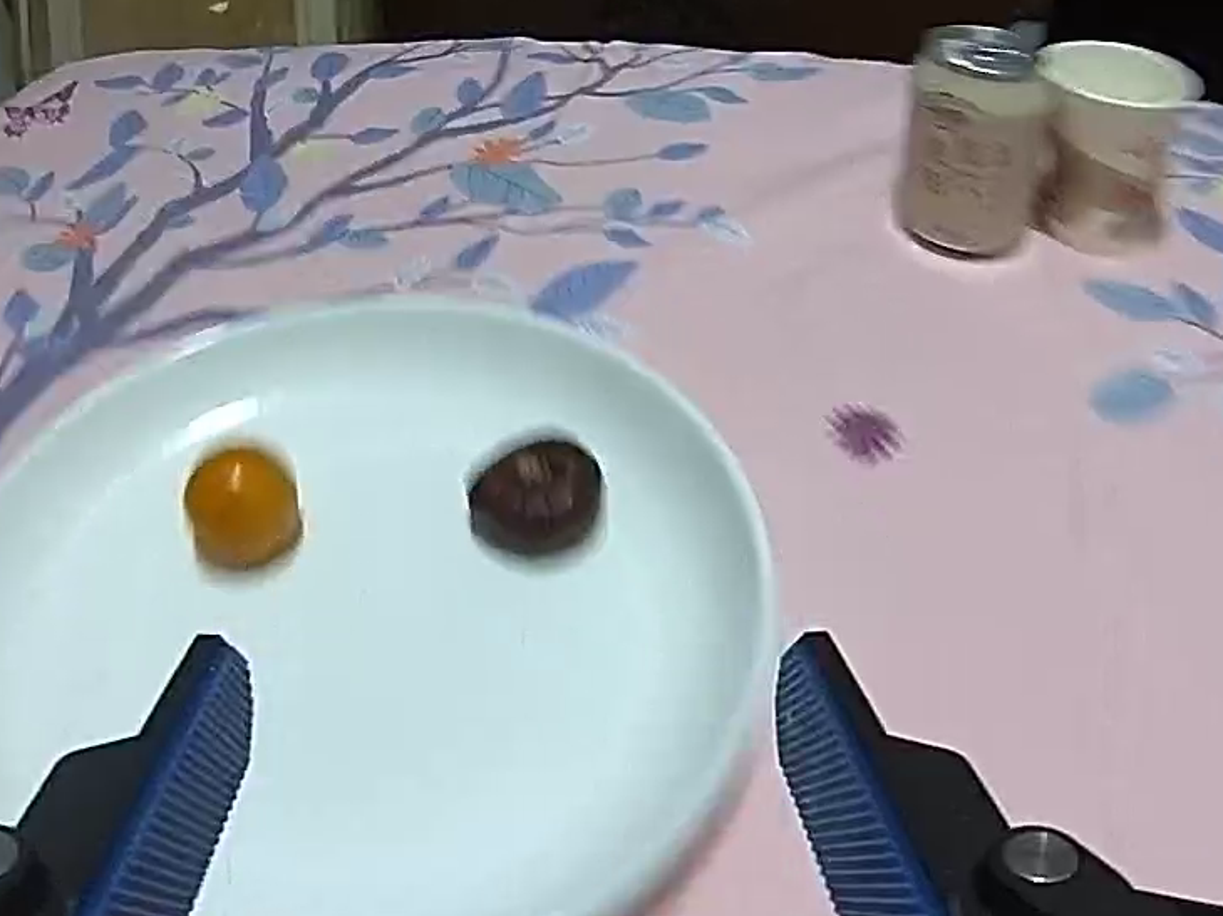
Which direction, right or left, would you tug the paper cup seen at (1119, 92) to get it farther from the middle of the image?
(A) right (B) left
A

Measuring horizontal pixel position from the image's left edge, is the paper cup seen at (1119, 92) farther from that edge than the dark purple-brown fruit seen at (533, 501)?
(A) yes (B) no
A

